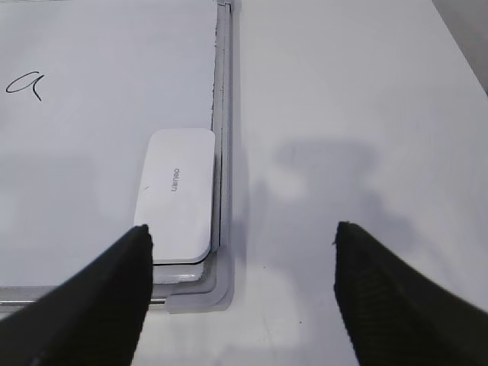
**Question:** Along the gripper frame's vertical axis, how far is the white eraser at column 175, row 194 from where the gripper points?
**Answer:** Down by 0.073 m

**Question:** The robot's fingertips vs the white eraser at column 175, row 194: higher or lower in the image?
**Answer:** Lower

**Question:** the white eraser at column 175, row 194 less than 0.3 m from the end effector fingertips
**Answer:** Yes

